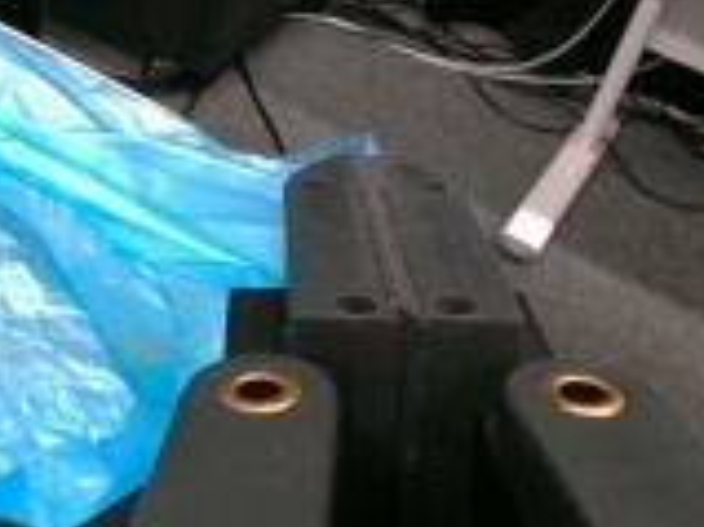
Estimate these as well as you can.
the point at (352, 28) camera distance (meters) = 1.98
proximity winner the point at (644, 90) vs the point at (635, 46) = point at (635, 46)
viewer distance to the point at (595, 409) (meters) = 0.07
distance from camera to the point at (493, 210) (meters) = 1.64
direct distance the point at (493, 210)–the point at (644, 90) (meters) = 0.57
3D dist the point at (352, 28) to the point at (648, 236) (meters) = 0.73
measured depth of the point at (599, 343) (meters) = 1.47
